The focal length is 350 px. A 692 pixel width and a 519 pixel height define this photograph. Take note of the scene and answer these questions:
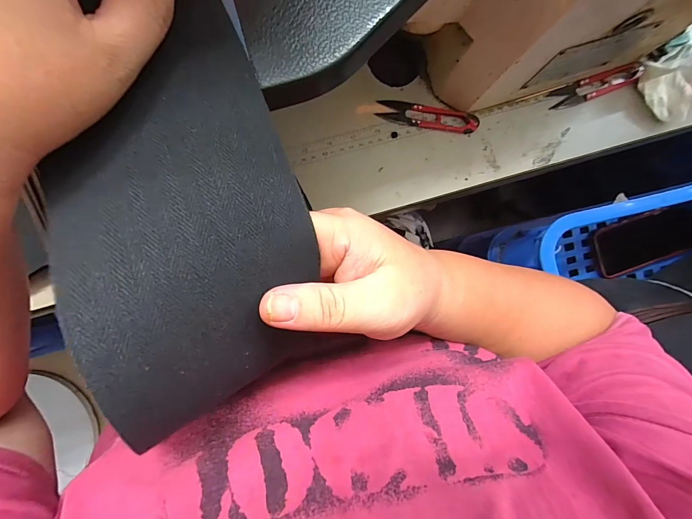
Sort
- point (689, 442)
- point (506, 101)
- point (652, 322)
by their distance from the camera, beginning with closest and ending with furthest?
point (689, 442), point (506, 101), point (652, 322)

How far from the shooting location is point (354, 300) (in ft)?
0.502

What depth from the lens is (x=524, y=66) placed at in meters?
0.278

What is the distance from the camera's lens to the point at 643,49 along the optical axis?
0.331 metres

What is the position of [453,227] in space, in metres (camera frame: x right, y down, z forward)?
(0.412, -0.125, 1.321)

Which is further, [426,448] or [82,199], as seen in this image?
[426,448]

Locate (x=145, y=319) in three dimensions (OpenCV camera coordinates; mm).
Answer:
(-72, 22, 127)

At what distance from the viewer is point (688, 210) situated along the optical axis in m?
0.558

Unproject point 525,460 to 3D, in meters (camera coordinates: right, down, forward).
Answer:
(0.093, 0.103, 0.179)

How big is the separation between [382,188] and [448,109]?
10.8cm

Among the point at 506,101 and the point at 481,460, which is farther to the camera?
the point at 506,101

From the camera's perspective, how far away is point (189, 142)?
0.472 ft

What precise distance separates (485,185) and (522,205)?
29.68 inches

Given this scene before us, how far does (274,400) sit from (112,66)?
18.0 centimetres

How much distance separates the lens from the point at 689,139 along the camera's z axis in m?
0.576

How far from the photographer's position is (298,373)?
215 millimetres

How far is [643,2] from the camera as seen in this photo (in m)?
0.235

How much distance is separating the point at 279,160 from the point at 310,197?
0.196m

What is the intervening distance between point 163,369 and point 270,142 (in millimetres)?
101

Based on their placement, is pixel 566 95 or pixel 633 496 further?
pixel 566 95

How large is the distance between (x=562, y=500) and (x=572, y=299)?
14.3cm

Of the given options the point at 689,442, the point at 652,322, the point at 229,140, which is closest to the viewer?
the point at 229,140

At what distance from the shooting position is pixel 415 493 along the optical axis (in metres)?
0.171
